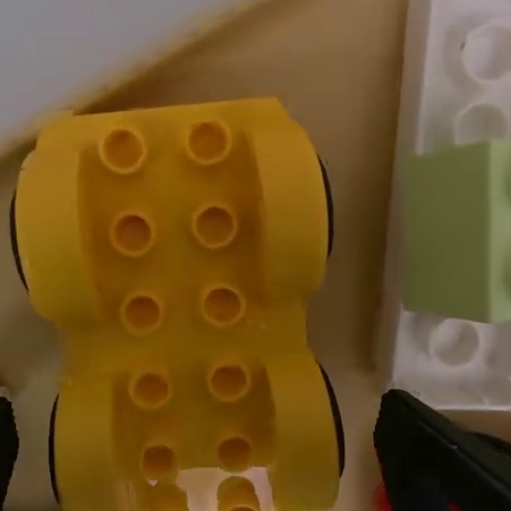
Does the white block at [453, 358] have to be pushed rightward to align with the gripper, assuming the gripper remains in place? Write 1 for yes and 0 for no. 0
On which side of the gripper's jaws does the pale green block at [459, 233] appear in the photo, left or right? right
To place the white block at [453, 358] at the pale green block at [459, 233], would a person move it down or up in the picture? up
